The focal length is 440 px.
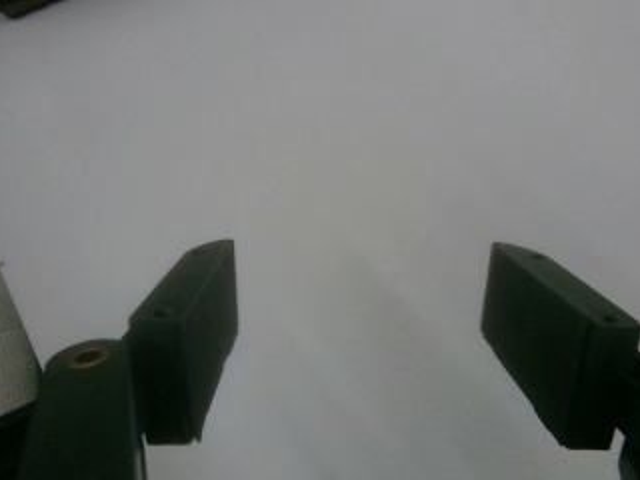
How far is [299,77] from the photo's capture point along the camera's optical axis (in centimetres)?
28.9

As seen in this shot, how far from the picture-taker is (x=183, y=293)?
0.077 metres

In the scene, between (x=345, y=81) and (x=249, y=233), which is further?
(x=345, y=81)

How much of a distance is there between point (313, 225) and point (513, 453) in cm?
13.8

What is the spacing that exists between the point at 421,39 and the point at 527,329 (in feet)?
0.895

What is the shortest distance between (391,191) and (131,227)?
14.4cm

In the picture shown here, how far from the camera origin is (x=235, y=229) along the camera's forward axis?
233 mm

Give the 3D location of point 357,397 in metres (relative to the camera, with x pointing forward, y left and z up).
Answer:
(0.189, -0.016, -0.068)

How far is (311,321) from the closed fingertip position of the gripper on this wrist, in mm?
100

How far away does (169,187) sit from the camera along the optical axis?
0.248 meters

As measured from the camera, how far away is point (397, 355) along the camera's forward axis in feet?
0.650

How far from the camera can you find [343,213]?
9.27 inches

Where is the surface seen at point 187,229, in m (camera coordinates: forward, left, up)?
(0.234, 0.071, 0.006)

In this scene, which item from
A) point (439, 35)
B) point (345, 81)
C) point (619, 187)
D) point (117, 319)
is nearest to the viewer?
point (117, 319)

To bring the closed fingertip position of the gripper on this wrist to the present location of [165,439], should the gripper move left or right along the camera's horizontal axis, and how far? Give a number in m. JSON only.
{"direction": "left", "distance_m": 0.035}

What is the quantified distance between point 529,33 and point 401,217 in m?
0.184

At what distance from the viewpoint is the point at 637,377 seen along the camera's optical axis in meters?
0.069

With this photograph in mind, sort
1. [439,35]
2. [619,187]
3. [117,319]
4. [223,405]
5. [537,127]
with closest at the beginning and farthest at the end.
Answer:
1. [223,405]
2. [117,319]
3. [619,187]
4. [537,127]
5. [439,35]

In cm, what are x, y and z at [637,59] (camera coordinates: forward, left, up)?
(28.9, -21.3, 12.1)

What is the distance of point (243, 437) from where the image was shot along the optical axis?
0.598ft

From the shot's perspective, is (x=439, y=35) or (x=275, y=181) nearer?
(x=275, y=181)

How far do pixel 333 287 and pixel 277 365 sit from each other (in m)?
0.046

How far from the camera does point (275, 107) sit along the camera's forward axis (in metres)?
0.276

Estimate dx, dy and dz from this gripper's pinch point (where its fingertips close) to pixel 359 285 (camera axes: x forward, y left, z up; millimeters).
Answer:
(103, -10, -16)

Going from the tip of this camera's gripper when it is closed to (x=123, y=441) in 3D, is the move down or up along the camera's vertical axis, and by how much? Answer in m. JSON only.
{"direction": "down", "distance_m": 0.017}

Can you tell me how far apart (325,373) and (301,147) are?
0.434ft
